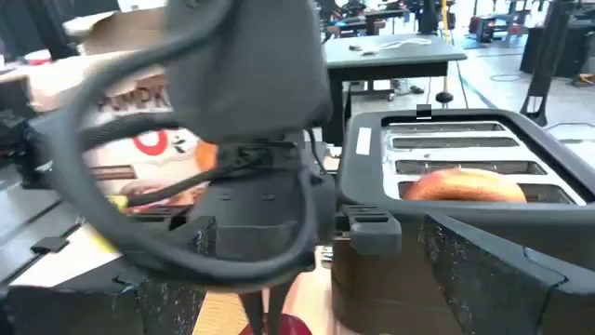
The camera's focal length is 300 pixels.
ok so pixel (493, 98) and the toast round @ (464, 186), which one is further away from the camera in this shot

pixel (493, 98)

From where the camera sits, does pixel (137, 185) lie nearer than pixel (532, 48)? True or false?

true

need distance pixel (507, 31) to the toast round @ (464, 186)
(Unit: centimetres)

approximately 640 cm

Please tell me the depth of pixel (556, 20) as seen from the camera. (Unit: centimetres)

approximately 240 cm

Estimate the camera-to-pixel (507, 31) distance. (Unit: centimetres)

approximately 508 cm

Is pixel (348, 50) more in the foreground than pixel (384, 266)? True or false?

false

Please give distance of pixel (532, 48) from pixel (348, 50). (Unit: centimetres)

approximately 424 cm

